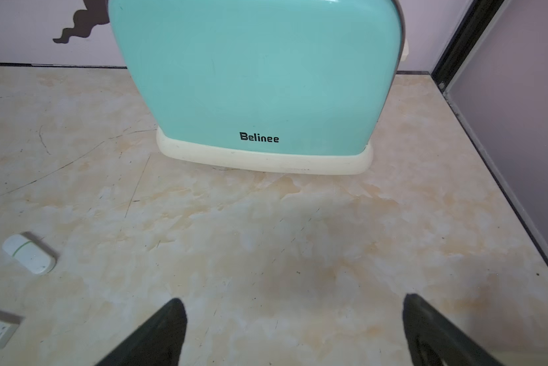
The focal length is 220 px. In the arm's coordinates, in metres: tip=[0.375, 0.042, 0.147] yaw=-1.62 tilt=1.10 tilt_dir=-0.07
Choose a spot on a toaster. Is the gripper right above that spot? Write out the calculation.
Toaster: at (258, 76)
Going straight down, the gripper lands at: (288, 335)
Gap right in the image ≈ -0.033 m
Gap up in the image ≈ 0.172 m
Image right, in the arm's axes = (cos(yaw), sin(yaw)) = (cos(-1.62), sin(-1.62)) = (-0.049, -0.999)
Image up, in the arm's axes = (-sin(yaw), cos(yaw)) = (0.999, -0.049)
Move = gap right × image right + gap up × image up = -0.033 × (-0.049, -0.999) + 0.172 × (0.999, -0.049) = (0.173, 0.025) m
Target = tip + move = (0.375, 0.042) + (0.173, 0.025) = (0.548, 0.067) m
Length of the move = √(0.173² + 0.025²) = 0.175 m
Lined up (within 0.02 m)? 0.175 ≥ 0.02, so no
